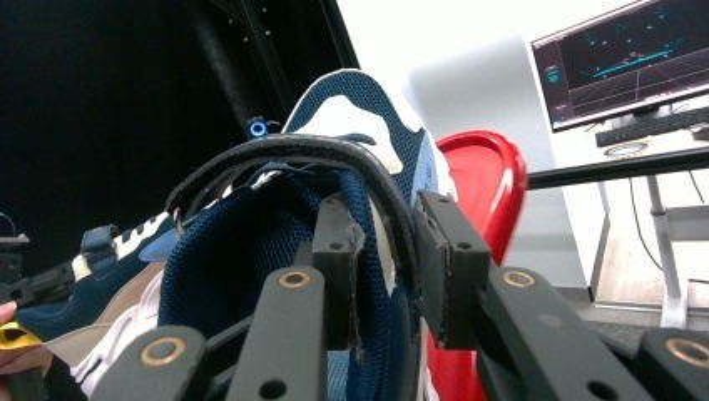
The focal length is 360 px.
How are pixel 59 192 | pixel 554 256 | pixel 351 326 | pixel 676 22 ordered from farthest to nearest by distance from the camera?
1. pixel 554 256
2. pixel 676 22
3. pixel 59 192
4. pixel 351 326

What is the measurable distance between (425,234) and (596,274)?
1.979 meters

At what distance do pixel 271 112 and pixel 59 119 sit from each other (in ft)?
2.312

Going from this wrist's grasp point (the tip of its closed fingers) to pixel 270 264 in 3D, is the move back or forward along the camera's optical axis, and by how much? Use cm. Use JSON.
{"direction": "forward", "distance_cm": 2.4}

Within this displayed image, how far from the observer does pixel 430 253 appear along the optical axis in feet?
0.284

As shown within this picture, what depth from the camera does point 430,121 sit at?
165.4 centimetres

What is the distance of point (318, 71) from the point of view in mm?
1507

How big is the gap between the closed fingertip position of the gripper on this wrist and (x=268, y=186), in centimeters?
4.6

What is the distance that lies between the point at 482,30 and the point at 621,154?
686 millimetres

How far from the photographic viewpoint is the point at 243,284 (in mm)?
138

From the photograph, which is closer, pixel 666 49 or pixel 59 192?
pixel 59 192

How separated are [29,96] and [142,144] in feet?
0.960

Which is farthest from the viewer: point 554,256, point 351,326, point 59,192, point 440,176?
point 554,256

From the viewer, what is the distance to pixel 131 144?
1142 mm

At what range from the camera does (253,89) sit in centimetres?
146.1

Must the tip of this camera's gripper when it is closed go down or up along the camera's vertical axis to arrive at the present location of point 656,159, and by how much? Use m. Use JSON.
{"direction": "up", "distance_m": 0.101}

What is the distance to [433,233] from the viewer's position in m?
0.086

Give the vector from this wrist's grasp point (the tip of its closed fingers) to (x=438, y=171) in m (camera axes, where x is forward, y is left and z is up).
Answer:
(0.049, -0.029, 0.021)

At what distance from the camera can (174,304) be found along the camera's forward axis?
0.113m

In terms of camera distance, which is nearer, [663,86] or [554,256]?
[663,86]

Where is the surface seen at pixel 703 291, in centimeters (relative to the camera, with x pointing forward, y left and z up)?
(142.6, -138.3, -35.8)

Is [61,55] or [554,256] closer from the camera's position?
[61,55]

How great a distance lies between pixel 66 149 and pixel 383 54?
48.81 inches

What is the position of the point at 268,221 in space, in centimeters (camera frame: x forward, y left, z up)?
(13.5, 3.1, -0.8)

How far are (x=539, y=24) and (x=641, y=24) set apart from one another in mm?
304

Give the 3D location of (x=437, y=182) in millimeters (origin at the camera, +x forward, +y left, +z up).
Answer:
(156, -36, 8)

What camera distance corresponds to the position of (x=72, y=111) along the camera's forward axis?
1.038 metres
